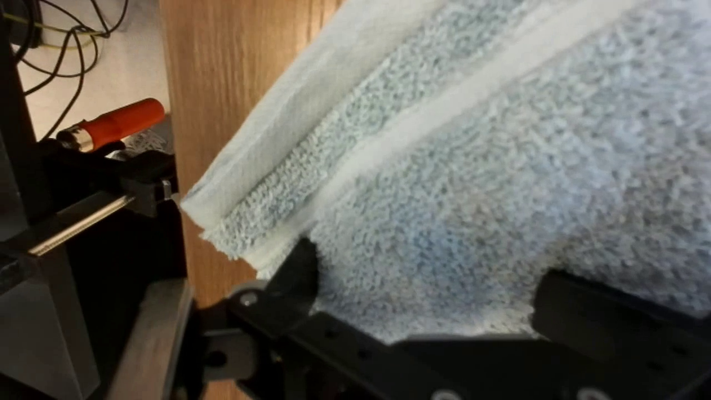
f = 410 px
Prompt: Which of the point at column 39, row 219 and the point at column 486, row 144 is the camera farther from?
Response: The point at column 39, row 219.

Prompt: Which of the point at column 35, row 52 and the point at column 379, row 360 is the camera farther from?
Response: The point at column 35, row 52.

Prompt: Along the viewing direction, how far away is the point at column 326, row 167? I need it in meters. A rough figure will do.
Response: 0.13 m.

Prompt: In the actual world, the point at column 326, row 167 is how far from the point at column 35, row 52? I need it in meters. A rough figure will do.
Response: 1.15 m.

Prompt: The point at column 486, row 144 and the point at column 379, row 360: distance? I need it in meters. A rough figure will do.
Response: 0.07 m.

